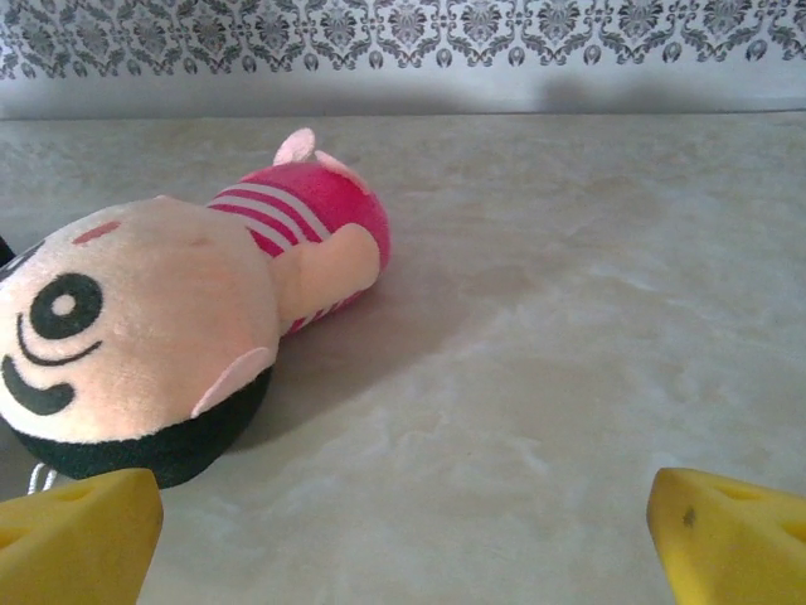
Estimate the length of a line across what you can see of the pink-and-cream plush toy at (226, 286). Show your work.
Real span ~ 16.3 cm
Opposite edges: (12, 428), (370, 191)
Span in pixels = sqrt((370 - 12)**2 + (428 - 191)**2) = 429 px
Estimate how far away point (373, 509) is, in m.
0.182
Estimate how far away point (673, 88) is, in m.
0.403
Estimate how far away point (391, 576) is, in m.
0.165
